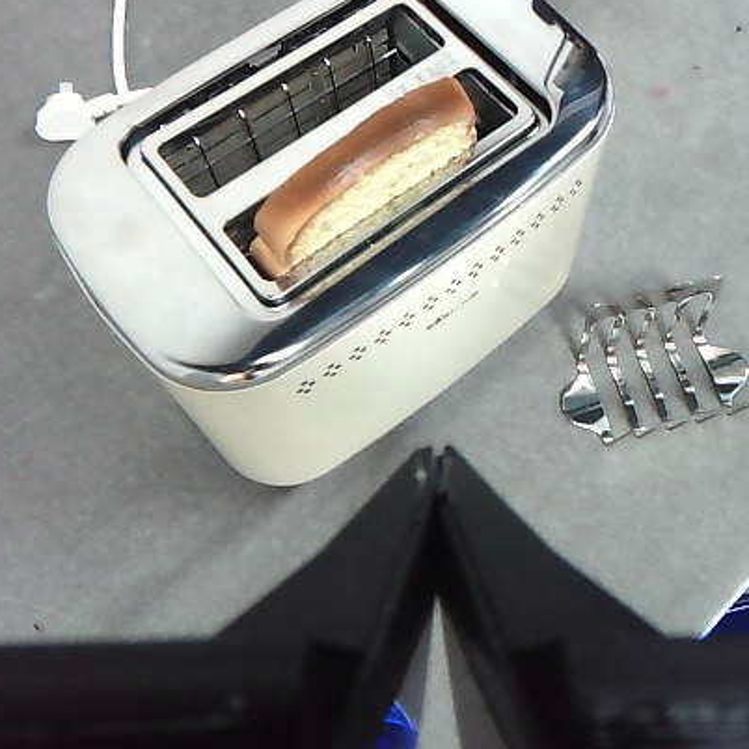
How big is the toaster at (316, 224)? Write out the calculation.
Physical size ≈ 24.9 cm
Endpoints: (137, 353), (581, 35)
Size in the image = √((581 - 137)² + (353 - 35)²) = 546 px
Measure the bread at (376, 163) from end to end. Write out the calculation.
Physical size ≈ 10.9 cm
Endpoints: (250, 246), (470, 103)
Size in the image = √((470 - 250)² + (246 - 103)²) = 262 px
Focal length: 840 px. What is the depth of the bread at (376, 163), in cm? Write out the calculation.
Depth = focal length · physical size / size in the image = 840 · 10.9 / 262 = 34.9 cm
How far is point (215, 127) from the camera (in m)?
0.394
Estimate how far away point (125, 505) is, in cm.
48.7
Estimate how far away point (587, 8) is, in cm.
65.4
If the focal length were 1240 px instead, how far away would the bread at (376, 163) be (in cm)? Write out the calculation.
Depth = focal length · physical size / size in the image = 1240 · 10.9 / 262 = 51.6 cm
